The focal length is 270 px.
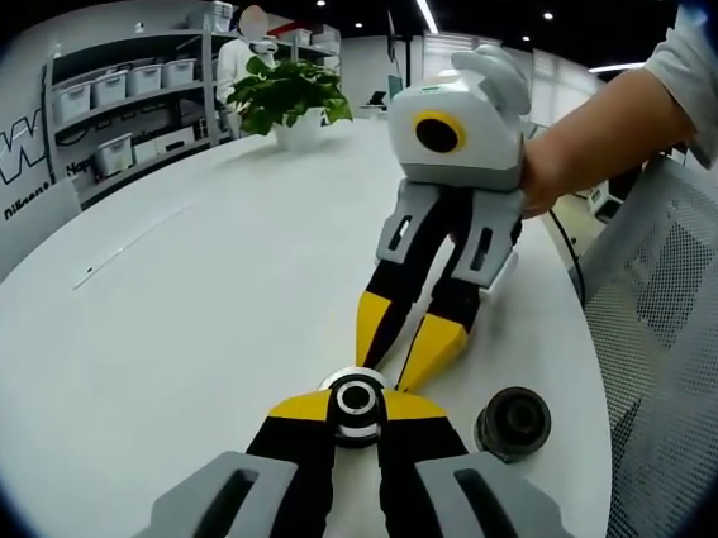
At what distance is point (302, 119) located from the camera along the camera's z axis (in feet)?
2.175

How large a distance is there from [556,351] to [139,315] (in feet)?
1.153

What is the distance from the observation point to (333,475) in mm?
101

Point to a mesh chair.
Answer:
[678,343]

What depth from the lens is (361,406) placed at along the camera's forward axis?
0.118 m

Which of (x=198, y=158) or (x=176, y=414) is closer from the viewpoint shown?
(x=176, y=414)

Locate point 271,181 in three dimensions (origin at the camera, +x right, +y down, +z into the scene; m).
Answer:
(-0.163, -0.162, 0.463)

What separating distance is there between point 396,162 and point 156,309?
53.3cm

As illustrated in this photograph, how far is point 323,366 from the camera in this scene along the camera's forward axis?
6.17 inches

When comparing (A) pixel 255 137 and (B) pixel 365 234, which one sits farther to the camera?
(A) pixel 255 137

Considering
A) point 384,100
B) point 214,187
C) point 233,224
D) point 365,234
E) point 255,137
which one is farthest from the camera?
point 384,100

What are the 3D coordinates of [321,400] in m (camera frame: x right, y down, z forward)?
(-0.015, 0.053, 0.098)

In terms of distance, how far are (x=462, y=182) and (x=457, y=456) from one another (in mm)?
139

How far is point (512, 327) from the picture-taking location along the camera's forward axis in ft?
0.583

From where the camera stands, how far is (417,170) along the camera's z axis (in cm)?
15.4

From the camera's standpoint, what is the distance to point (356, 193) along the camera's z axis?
399 mm

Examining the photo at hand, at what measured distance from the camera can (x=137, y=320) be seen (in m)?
0.178

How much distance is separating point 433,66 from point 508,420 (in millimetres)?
5579
